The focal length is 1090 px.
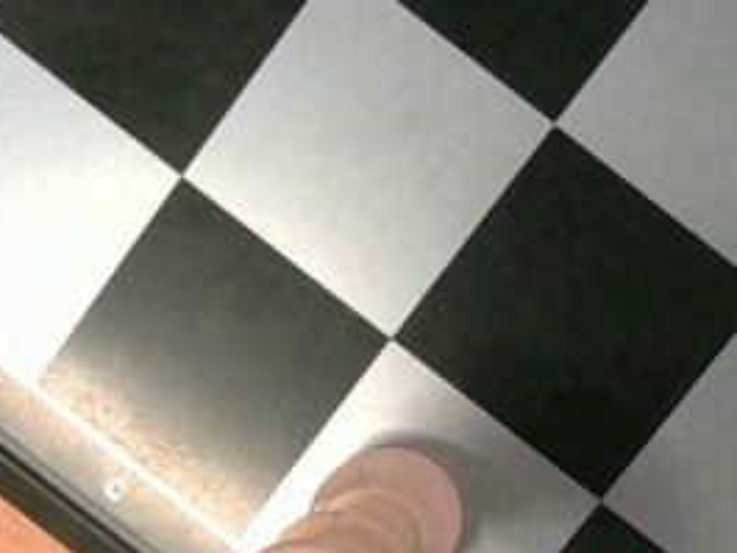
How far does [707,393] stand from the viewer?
12.3cm

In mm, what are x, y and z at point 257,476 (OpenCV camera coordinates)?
(-13, 24, 134)

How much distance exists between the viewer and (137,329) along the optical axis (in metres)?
0.14

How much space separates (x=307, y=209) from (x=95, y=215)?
2.6 cm

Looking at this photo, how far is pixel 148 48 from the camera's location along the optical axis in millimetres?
136

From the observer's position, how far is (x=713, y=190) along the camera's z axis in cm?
12.3

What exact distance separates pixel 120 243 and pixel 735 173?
73 millimetres

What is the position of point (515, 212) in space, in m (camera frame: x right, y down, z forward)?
(0.017, -0.007, 0.127)

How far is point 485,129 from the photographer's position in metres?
0.13

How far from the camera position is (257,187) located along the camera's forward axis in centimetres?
13.3

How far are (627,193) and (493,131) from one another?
1.7 cm

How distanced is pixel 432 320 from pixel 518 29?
0.04 metres

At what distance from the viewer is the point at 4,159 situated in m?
0.14

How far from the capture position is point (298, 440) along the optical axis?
13.3cm

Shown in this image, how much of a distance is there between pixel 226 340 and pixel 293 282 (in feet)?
0.04

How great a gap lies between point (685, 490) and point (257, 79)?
0.07 m

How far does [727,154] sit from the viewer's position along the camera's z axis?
0.12 meters

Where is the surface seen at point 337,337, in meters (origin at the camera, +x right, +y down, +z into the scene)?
(-0.003, 0.007, 0.132)
